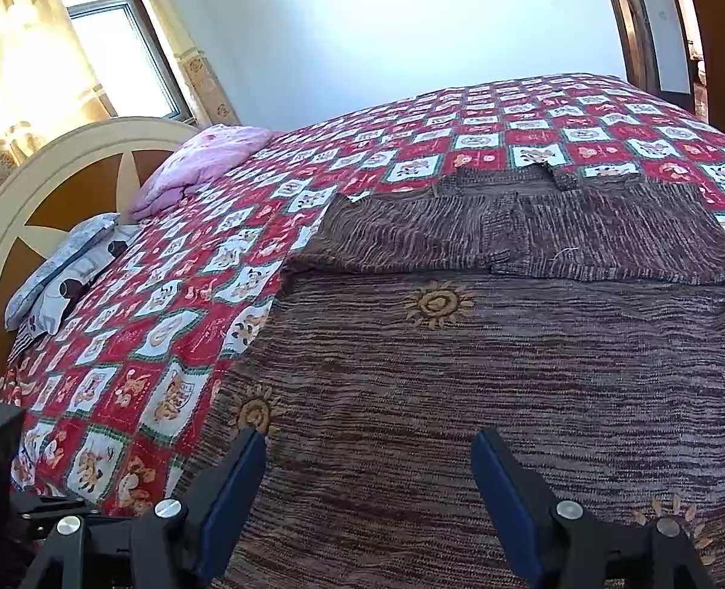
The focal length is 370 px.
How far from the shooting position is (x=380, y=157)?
664mm

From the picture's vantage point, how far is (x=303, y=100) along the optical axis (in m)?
2.210

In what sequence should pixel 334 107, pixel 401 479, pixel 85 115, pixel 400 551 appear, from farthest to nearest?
1. pixel 334 107
2. pixel 85 115
3. pixel 401 479
4. pixel 400 551

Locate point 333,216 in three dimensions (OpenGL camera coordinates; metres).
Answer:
(-0.036, 0.099, -0.461)

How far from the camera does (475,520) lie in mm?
150

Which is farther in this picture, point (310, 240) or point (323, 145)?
point (323, 145)

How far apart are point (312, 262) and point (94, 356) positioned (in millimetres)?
399

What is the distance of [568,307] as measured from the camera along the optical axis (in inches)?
9.06

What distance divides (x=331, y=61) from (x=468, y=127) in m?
1.834

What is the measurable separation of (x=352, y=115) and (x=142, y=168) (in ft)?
3.242

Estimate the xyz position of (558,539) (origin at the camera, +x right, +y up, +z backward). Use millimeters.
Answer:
(42, -51, -57)

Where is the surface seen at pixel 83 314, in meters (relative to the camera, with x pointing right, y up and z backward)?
(-0.659, -0.026, -0.695)

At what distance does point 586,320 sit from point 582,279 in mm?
44

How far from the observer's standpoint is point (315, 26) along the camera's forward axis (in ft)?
6.209

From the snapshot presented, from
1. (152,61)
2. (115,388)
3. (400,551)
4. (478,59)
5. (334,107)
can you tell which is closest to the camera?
(400,551)

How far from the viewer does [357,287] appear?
1.095 ft

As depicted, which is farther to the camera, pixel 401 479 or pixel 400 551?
pixel 401 479

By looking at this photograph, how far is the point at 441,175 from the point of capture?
0.505 m

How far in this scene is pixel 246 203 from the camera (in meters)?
0.760

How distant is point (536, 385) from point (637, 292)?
11.4cm

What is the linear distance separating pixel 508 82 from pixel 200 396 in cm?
140.8

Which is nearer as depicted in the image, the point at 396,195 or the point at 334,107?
the point at 396,195

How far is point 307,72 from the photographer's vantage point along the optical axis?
2.090 metres
